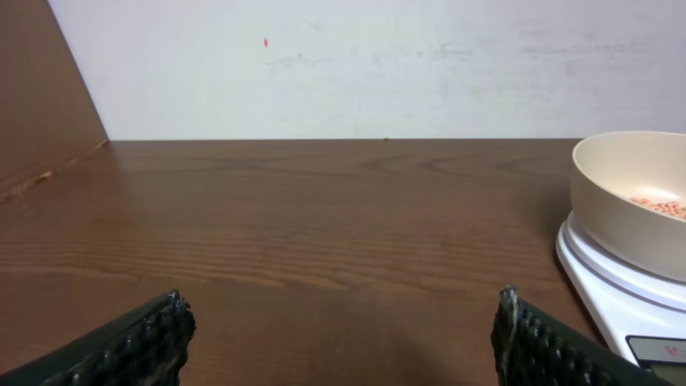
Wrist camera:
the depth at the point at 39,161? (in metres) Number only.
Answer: 0.554
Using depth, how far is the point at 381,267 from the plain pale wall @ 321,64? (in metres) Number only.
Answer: 0.363
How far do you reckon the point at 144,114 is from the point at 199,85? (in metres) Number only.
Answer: 0.134
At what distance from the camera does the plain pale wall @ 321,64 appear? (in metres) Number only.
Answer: 0.561
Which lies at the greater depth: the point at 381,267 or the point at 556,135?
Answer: point at 556,135
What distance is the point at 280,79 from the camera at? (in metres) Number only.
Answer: 0.581
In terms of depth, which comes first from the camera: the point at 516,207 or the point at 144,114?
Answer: point at 516,207
